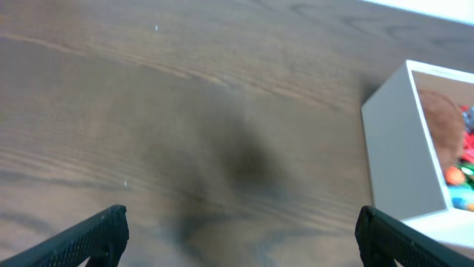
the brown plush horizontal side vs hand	right
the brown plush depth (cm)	27.8
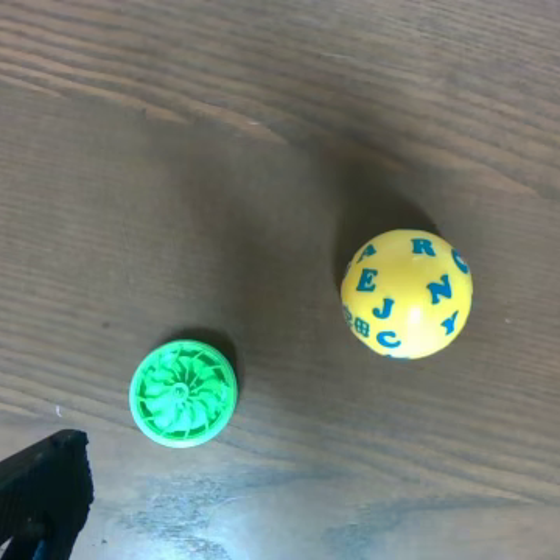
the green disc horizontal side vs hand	left
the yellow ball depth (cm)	23.0
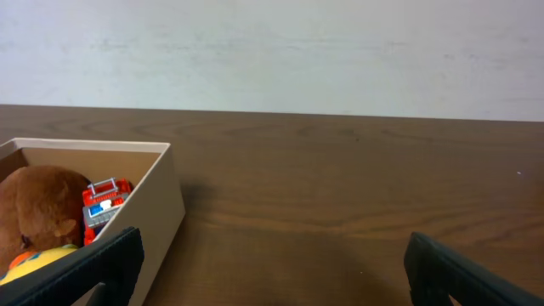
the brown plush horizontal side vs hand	left
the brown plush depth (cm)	26.0
